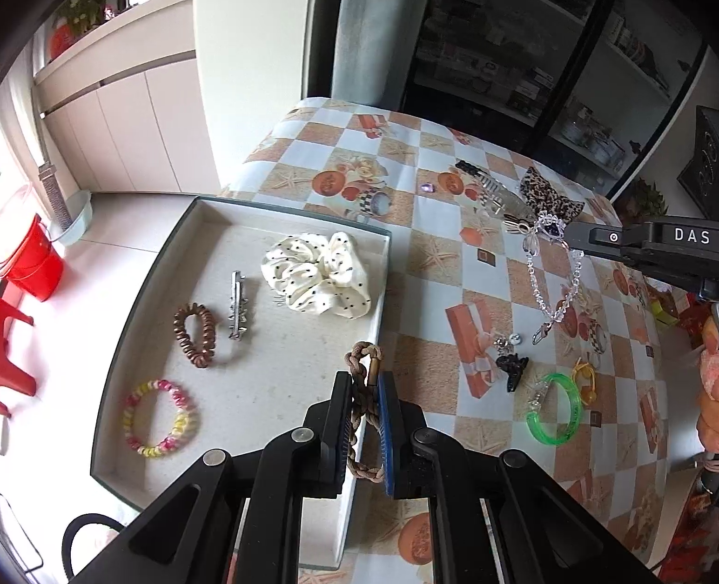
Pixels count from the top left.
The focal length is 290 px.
what is distance of the spot at column 390, row 334 to the camera
[inches] Round it.
Answer:
10 inches
What is the distance between the camera and the spot at column 259, row 370 in inches? Round it.
Answer:
9 inches
How far into the scene is the spot at column 271, row 303, counting from the camera in inches? Round it.
Answer:
10 inches
What's the depth of the spot at column 275, row 240 in this frame in inches? Round it.
Answer:
11 inches
